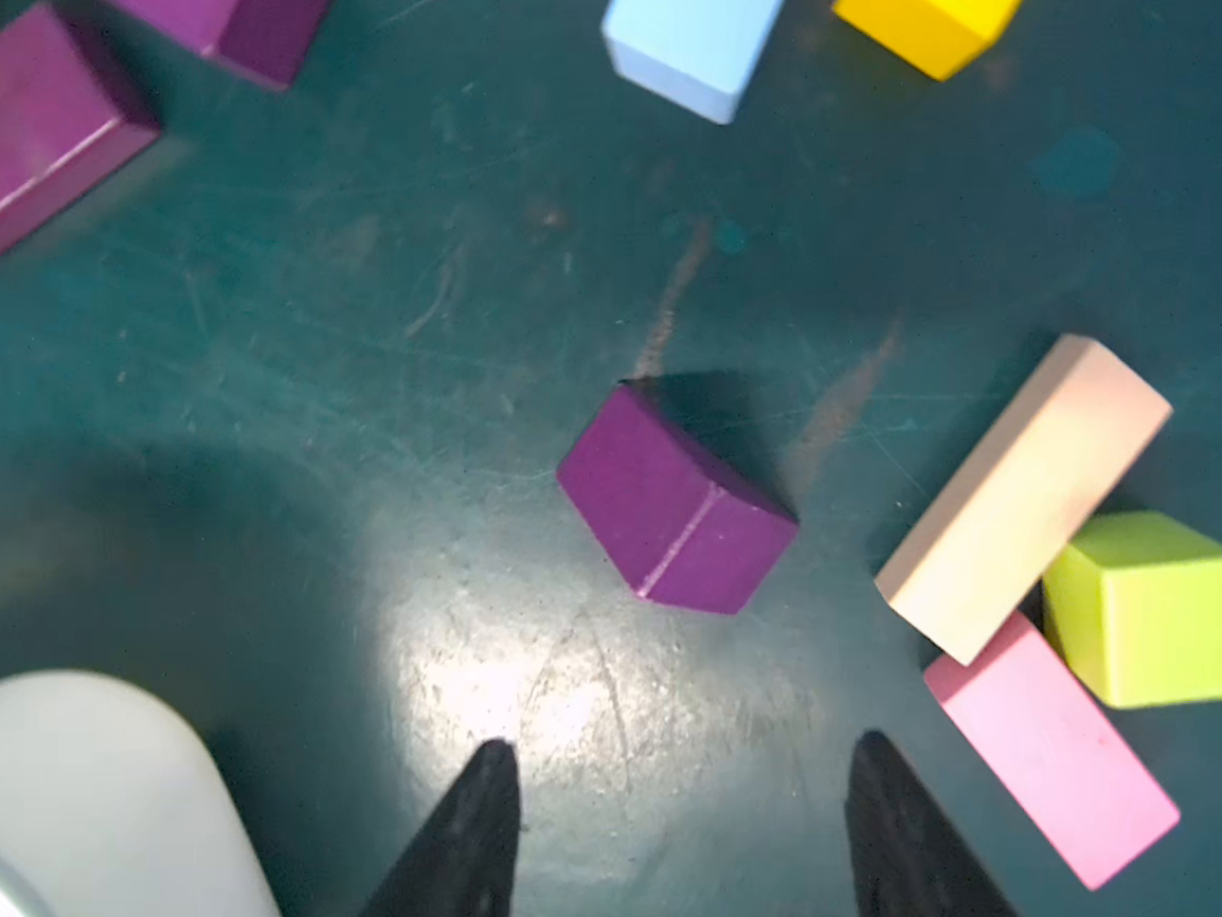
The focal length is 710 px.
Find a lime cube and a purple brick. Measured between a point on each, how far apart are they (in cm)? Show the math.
Lime cube: pixel (1149, 607), depth ≈ 15.2 cm
Purple brick: pixel (676, 497), depth ≈ 15.3 cm
Gap in the image plane ≈ 10.3 cm
Depth gap = 15.3 − 15.2 = 0.1 cm
Total distance = √(gap in the image plane² + depth gap²) = √(10.3² + 0.1²) = 10.3 cm
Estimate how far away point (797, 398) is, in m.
0.177
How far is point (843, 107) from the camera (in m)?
0.169
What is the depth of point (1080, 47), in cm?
16.8
